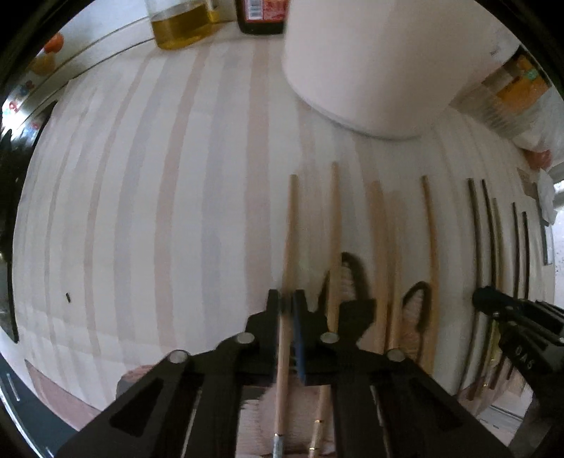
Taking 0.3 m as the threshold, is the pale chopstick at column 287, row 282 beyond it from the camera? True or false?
false

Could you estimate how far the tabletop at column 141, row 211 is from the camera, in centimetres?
Estimated at 12.7 cm.

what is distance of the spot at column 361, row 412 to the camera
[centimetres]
Maybe 4.0 cm.

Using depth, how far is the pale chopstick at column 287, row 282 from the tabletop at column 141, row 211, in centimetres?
Just about 10.9 cm.

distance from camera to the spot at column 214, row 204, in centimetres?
Depth: 12.9 cm.

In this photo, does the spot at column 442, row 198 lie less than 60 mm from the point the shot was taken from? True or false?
false

